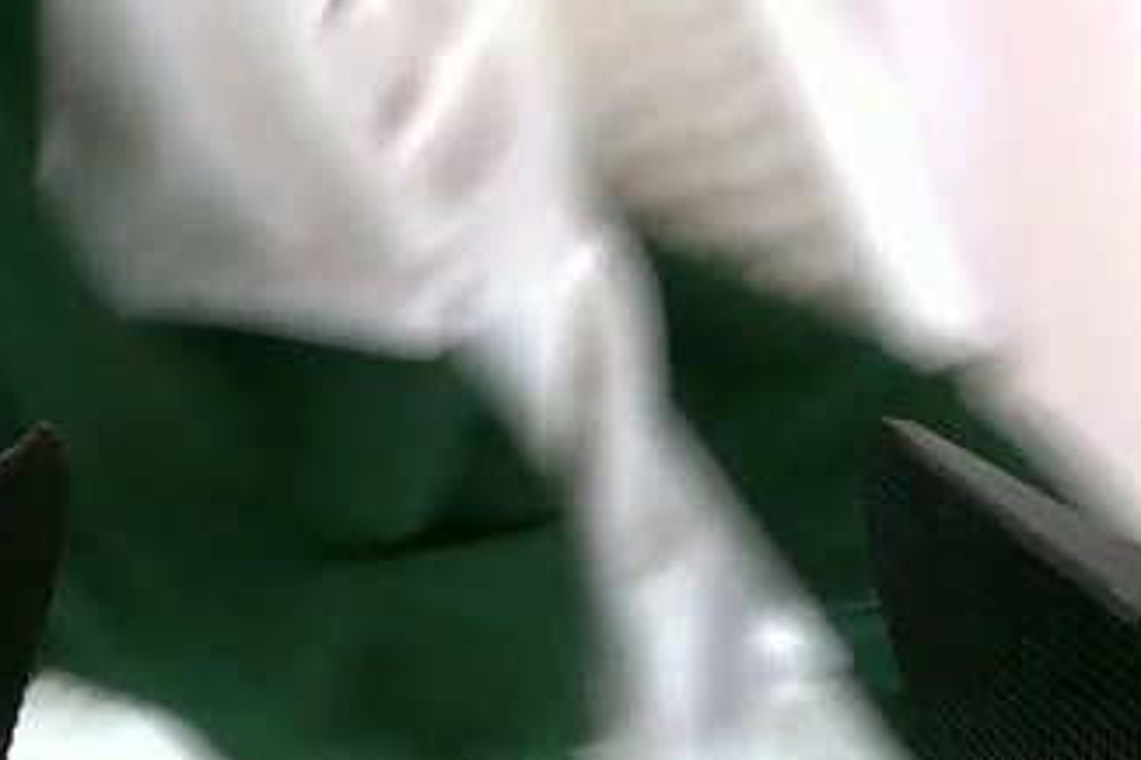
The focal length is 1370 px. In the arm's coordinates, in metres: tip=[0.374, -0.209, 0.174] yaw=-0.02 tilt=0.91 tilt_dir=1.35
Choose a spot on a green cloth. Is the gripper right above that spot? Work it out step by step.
Green cloth: at (316, 562)
Spot straight below the gripper: (357, 407)
Gap right in the picture ≈ -0.008 m
Gap up in the picture ≈ -0.024 m
Picture right, in the arm's axes = (cos(yaw), sin(yaw)) = (cos(-0.02), sin(-0.02)) = (1.000, -0.020)
Picture up, in the arm's axes = (-sin(yaw), cos(yaw)) = (0.020, 1.000)
Move = gap right × picture right + gap up × picture up = -0.008 × (1.000, -0.020) + (-0.024) × (0.020, 1.000) = (-0.008, -0.024) m
Goal = tip + move = (0.374, -0.209) + (-0.008, -0.024) = (0.366, -0.233) m
Distance to move = √((-0.008)² + (-0.024)²) = 0.025 m
Lined up (within 0.02 m)? 0.025 ≥ 0.02, so no
